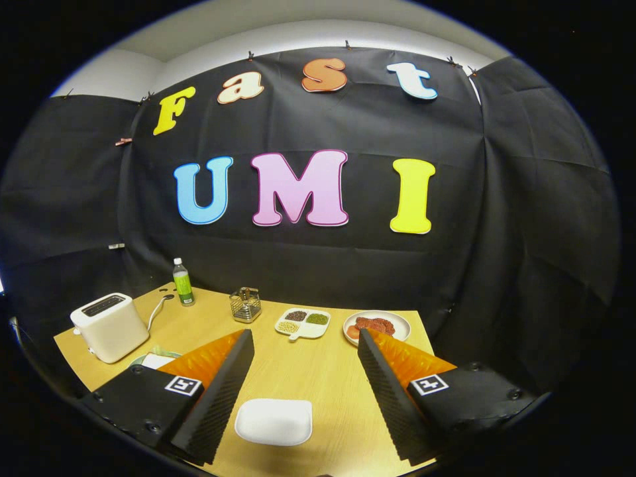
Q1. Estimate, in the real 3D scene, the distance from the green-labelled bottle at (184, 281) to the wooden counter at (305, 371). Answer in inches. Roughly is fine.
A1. Around 23 in.

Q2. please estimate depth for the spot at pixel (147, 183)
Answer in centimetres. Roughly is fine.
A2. Close to 87 cm.

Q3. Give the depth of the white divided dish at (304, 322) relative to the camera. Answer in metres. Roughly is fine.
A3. 0.61 m or so.

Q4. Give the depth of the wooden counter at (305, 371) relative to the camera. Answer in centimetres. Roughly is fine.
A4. Roughly 41 cm.

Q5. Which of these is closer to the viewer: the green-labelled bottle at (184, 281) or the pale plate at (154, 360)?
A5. The pale plate is nearer the lens.

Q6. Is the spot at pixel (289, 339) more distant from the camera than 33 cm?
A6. yes

